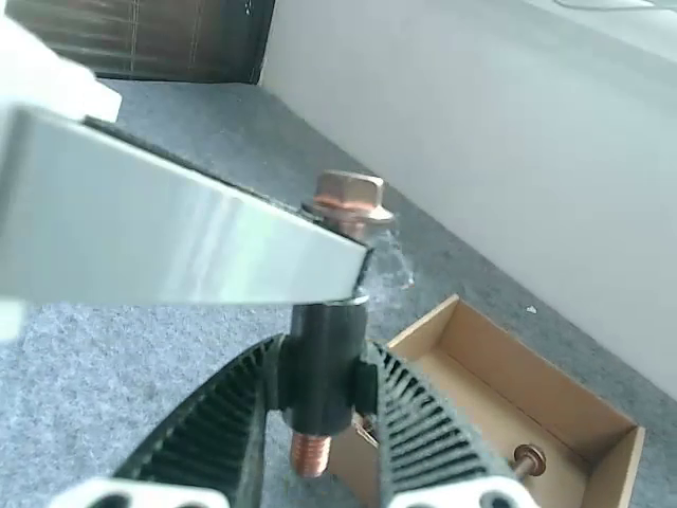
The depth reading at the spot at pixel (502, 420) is 34.4 centimeters.
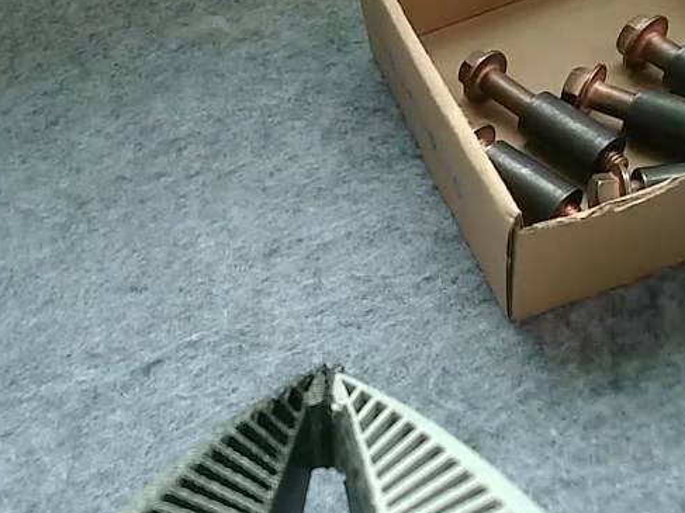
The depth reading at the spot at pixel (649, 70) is 24.3 centimeters.
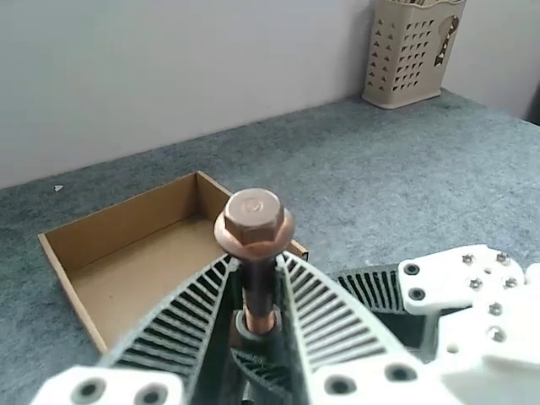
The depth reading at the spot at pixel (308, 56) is 55.6 centimeters.
